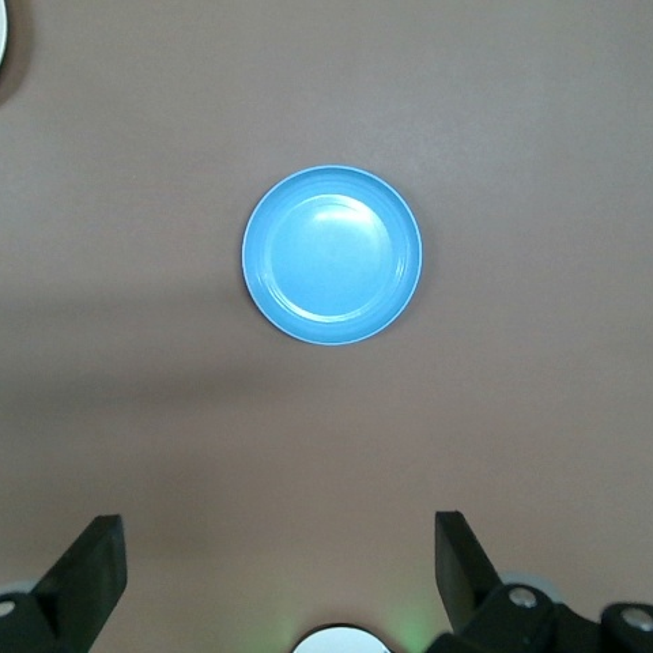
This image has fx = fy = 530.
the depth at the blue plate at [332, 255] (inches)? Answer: 23.5 in
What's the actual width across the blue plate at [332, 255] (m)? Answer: 0.199 m
